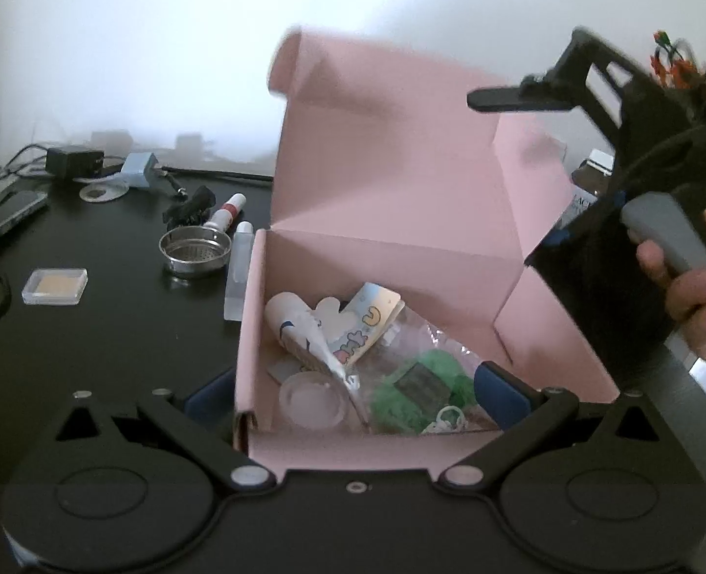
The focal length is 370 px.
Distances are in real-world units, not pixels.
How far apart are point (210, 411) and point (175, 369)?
0.260ft

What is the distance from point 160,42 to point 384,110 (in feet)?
1.079

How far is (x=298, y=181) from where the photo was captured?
0.205 metres

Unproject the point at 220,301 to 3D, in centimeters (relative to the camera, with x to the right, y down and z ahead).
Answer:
(-8.5, 0.9, 22.4)

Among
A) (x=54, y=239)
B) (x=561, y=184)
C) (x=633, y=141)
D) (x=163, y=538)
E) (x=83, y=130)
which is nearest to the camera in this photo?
(x=163, y=538)

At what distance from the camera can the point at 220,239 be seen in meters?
0.267

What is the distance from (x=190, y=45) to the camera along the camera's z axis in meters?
0.340

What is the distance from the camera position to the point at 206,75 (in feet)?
1.209

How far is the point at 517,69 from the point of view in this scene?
44.0 cm

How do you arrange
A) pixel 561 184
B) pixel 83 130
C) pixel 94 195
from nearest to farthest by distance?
1. pixel 561 184
2. pixel 94 195
3. pixel 83 130

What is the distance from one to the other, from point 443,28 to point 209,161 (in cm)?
36.0

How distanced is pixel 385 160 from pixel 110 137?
389 mm

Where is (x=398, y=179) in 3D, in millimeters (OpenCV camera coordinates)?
(28, -67, 221)

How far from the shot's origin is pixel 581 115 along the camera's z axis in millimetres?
500

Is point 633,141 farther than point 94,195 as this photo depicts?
No

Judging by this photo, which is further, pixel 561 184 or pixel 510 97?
pixel 561 184

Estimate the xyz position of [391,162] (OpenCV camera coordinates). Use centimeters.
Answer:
(2.5, -7.9, 22.3)

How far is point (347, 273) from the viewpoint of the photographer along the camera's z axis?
21.5 cm

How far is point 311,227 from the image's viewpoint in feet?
0.652

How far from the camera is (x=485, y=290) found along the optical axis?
0.768ft

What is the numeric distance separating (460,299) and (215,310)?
0.517 ft

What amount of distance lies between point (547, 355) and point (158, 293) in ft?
0.815

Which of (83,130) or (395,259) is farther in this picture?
(83,130)
